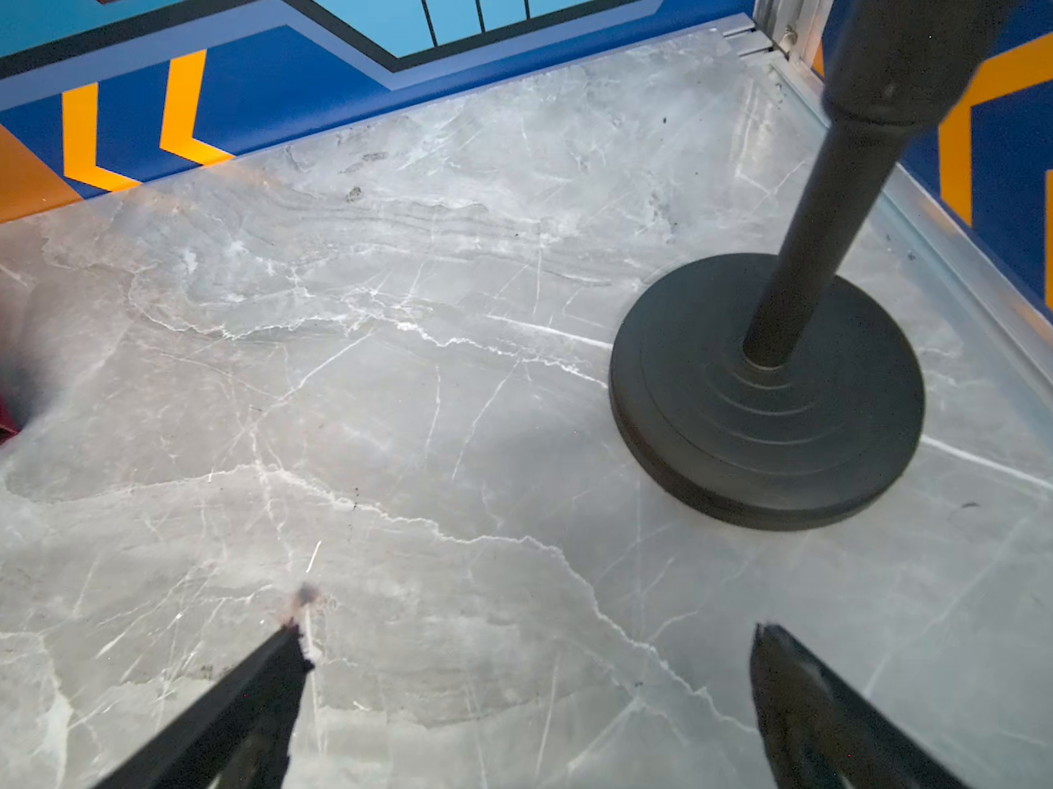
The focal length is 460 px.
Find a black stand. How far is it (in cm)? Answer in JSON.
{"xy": [769, 404], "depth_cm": 16.7}
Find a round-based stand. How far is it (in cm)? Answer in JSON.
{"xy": [779, 449], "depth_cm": 16.2}
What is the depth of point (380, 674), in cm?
16.2
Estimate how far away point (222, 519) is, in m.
0.202
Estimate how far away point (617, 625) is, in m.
0.158
